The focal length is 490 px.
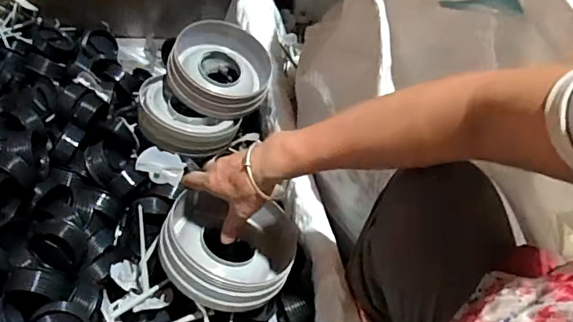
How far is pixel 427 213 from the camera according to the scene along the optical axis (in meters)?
0.490

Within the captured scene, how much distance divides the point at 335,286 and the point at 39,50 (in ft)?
2.210

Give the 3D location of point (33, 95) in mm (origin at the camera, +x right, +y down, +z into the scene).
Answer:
(-391, -102, 727)

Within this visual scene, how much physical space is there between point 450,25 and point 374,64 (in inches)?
3.62

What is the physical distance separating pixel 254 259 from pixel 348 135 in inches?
9.00

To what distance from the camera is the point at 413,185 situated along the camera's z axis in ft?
1.582

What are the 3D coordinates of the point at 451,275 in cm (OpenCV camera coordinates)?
(16.1, 11.2, 49.6)

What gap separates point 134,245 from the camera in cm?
64.0

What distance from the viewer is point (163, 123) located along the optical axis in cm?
70.3

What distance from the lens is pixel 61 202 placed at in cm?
59.8

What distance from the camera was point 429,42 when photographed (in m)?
0.559

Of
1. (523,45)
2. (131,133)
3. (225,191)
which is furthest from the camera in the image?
(131,133)

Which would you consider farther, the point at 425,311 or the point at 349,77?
the point at 349,77

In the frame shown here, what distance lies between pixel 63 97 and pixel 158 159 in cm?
19.8

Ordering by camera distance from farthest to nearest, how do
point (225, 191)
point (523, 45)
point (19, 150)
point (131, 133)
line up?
point (131, 133)
point (19, 150)
point (225, 191)
point (523, 45)

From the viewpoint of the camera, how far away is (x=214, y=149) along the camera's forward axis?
0.738 meters

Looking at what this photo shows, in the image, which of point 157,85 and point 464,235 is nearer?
point 464,235

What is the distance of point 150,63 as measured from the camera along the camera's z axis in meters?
1.006

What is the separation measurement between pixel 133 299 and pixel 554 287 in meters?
0.454

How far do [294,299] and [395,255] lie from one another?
0.172 m

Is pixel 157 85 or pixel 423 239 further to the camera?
pixel 157 85

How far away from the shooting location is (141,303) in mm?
573

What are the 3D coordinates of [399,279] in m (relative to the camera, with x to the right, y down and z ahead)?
(0.114, 0.121, 0.507)
